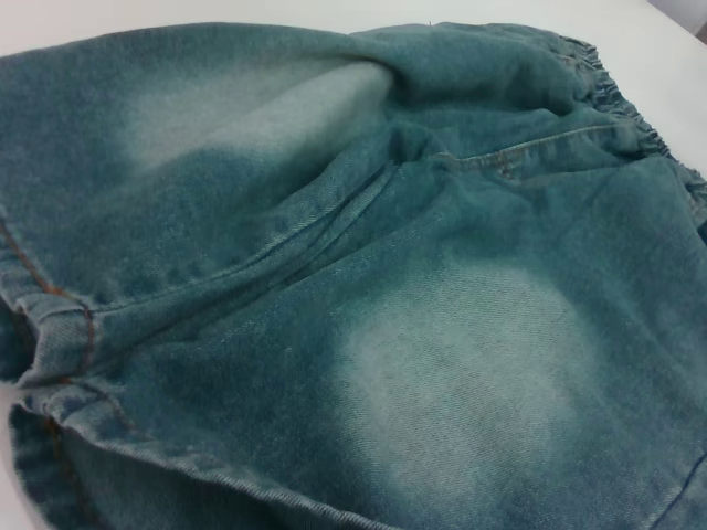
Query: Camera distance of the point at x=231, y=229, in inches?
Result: 11.1 in
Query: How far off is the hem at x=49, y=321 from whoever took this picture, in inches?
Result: 8.0 in
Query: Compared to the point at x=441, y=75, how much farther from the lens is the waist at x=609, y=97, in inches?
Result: 4.1 in
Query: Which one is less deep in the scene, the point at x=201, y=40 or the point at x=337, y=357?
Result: the point at x=337, y=357
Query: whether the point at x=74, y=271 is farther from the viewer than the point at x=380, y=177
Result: no
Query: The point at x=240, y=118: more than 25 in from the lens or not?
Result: no
